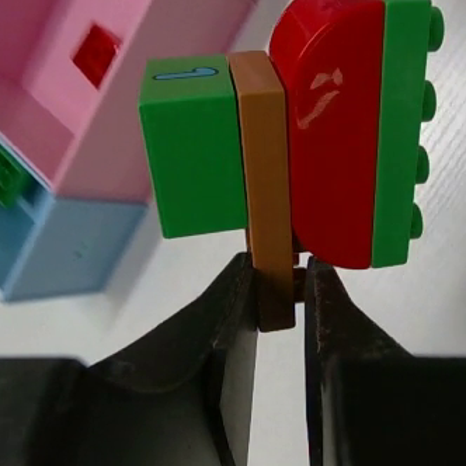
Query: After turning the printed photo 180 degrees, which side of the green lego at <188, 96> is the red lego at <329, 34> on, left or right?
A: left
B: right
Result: A: left
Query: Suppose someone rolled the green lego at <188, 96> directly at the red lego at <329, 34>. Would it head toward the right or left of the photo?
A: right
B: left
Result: A: right
